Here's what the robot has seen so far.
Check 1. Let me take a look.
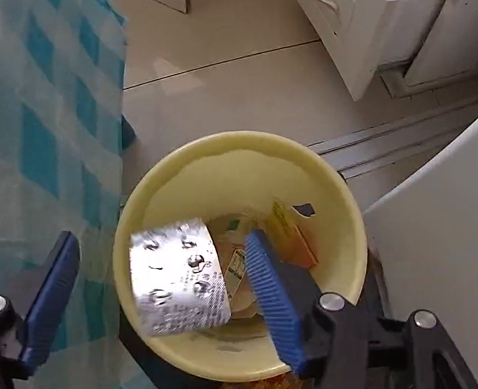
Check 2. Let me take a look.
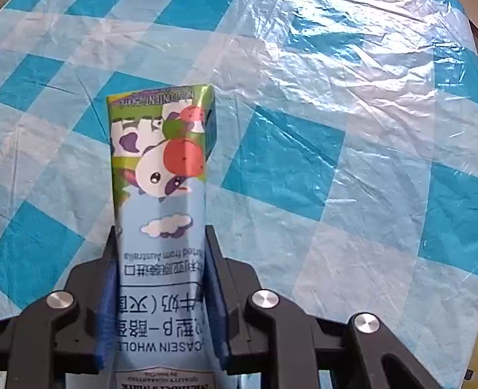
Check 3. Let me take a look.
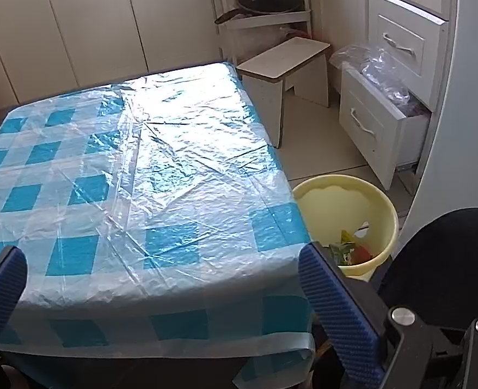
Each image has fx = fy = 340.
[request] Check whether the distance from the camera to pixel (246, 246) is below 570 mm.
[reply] Yes.
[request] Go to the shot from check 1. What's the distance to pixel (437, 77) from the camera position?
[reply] 488 mm, roughly.
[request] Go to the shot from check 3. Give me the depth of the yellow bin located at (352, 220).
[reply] It's roughly 666 mm from the lens.
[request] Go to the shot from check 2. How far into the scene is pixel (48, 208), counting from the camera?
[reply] The camera is 173 mm from pixel (48, 208).
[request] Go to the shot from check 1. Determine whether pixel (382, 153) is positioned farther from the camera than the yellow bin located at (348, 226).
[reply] Yes.
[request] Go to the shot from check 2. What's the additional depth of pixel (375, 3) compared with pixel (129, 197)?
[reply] I'd say 125 mm.
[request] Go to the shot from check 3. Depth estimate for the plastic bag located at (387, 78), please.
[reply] About 766 mm from the camera.
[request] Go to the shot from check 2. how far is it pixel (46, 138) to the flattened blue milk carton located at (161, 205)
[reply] They're about 149 mm apart.
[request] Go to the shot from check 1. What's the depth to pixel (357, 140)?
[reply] 564 mm.
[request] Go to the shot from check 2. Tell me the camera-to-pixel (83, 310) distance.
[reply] The camera is 74 mm from pixel (83, 310).
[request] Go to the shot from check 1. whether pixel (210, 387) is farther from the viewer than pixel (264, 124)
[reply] No.
